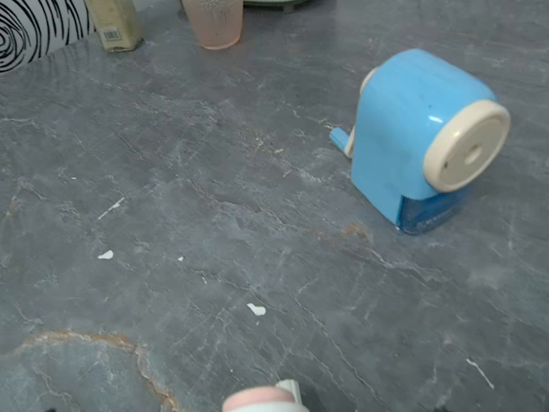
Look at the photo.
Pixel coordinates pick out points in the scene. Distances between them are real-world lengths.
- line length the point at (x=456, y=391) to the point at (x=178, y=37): 0.454 meters
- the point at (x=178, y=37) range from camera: 0.478 meters
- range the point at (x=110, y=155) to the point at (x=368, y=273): 0.242 meters
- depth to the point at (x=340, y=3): 0.490 meters
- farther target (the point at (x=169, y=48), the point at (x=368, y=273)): the point at (x=169, y=48)
